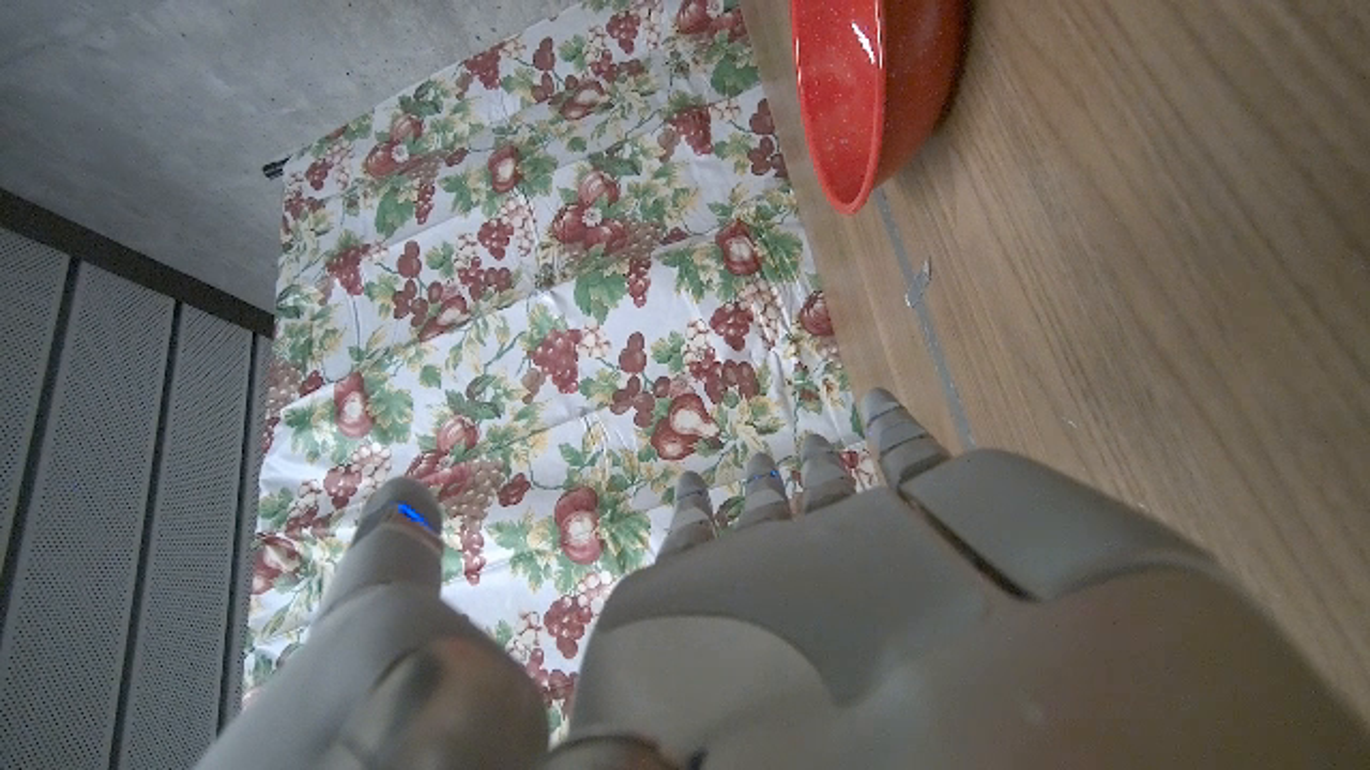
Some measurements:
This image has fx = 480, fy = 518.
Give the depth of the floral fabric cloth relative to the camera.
73.7 centimetres.
